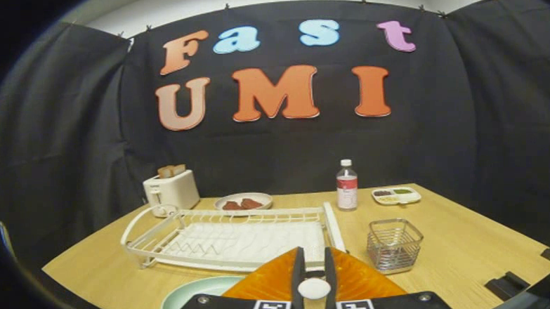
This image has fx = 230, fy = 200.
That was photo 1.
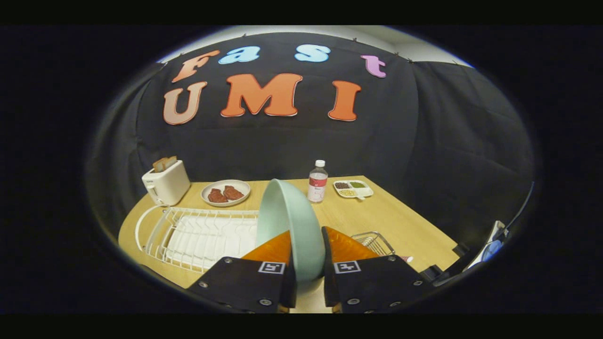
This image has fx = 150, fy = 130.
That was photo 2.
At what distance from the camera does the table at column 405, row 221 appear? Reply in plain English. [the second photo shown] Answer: Close to 44.8 centimetres.
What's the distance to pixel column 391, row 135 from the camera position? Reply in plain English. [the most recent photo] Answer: It's 77.9 centimetres away.
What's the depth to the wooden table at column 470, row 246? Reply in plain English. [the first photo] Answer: Maybe 31.6 centimetres.
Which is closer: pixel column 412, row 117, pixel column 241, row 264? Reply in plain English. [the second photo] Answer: That would be pixel column 241, row 264.
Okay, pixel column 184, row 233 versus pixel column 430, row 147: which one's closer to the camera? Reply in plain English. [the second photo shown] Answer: Looks like pixel column 184, row 233.
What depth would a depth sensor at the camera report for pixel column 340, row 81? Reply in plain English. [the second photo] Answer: It's 61.1 centimetres away.
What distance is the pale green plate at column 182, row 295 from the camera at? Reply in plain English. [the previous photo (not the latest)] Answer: Roughly 26.7 centimetres from the viewpoint.
